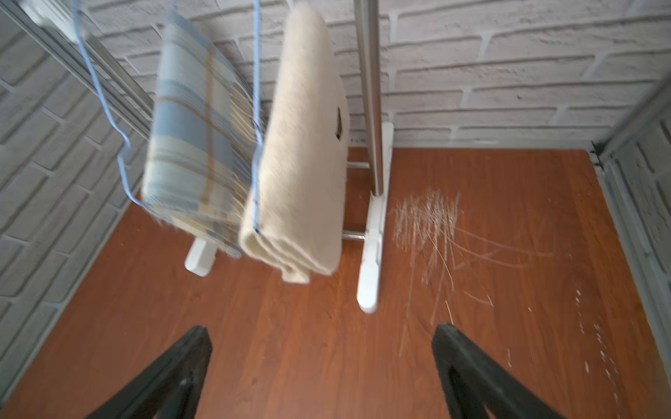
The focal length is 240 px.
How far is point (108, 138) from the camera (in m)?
0.70
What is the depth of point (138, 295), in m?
0.55
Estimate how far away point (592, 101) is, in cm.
42.1
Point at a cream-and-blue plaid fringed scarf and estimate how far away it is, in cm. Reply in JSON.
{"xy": [196, 181], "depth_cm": 33.8}
